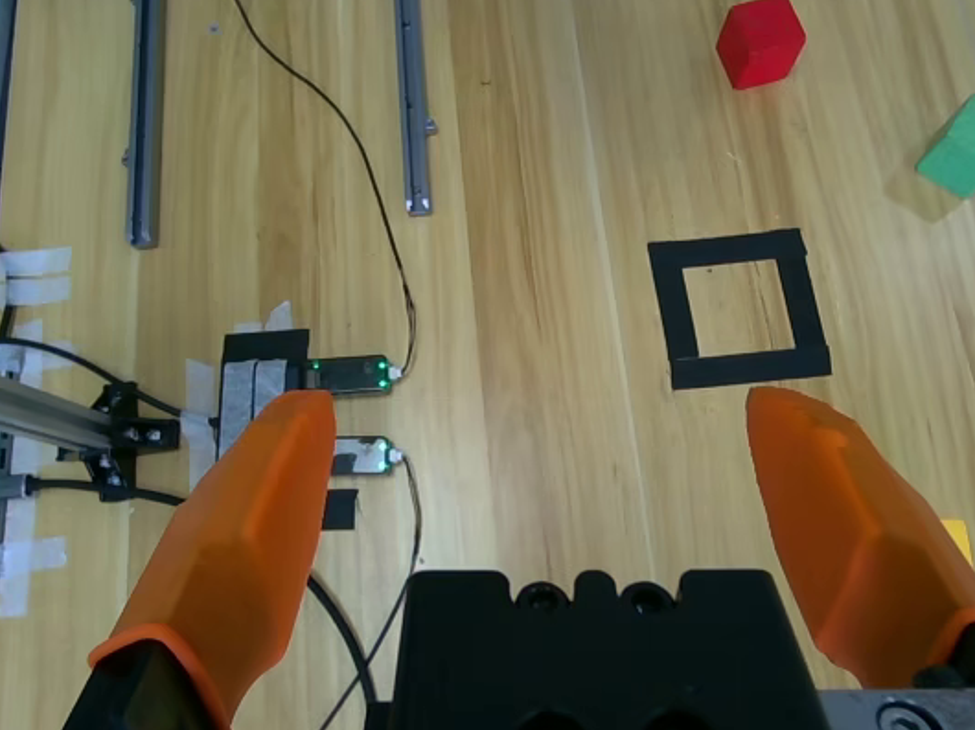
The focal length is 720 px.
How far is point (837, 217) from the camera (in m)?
0.483
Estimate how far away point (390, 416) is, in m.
0.455
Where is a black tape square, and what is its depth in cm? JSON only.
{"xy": [694, 372], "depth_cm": 45.8}
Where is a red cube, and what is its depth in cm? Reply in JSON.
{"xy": [760, 45], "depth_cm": 47.2}
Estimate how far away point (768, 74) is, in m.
0.501
